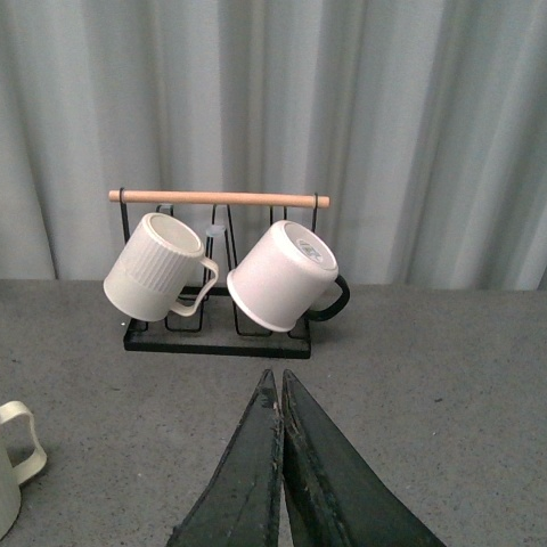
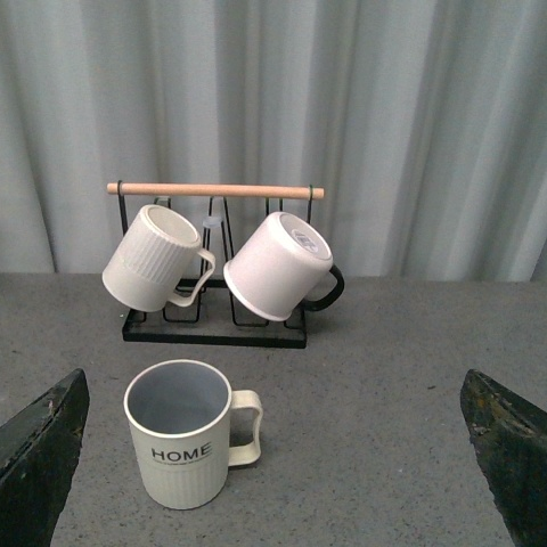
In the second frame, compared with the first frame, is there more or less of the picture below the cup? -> less
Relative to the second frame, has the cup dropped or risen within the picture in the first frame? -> risen
